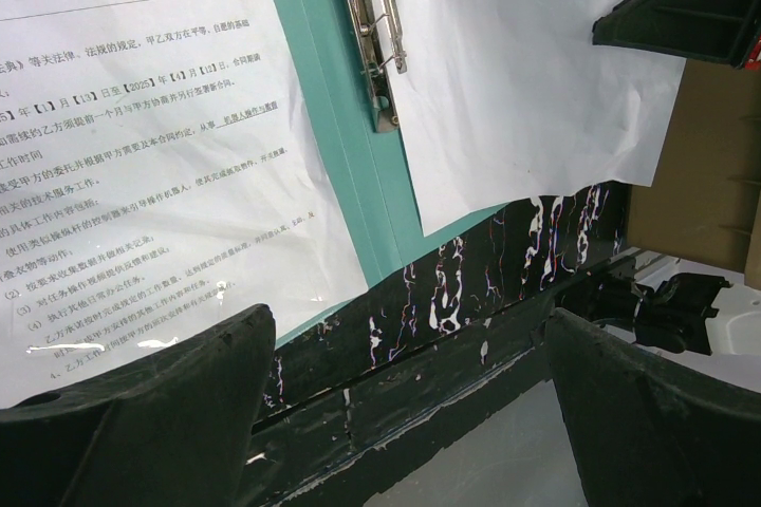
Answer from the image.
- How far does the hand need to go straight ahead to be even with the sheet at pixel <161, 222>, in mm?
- 84 millimetres.
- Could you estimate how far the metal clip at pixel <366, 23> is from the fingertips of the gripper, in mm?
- 211 millimetres.
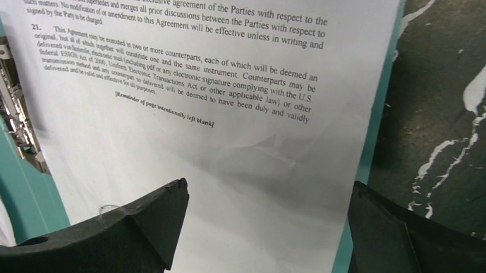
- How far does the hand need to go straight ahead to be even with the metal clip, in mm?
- 59 millimetres.
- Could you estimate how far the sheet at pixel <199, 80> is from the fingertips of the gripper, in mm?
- 66 millimetres.
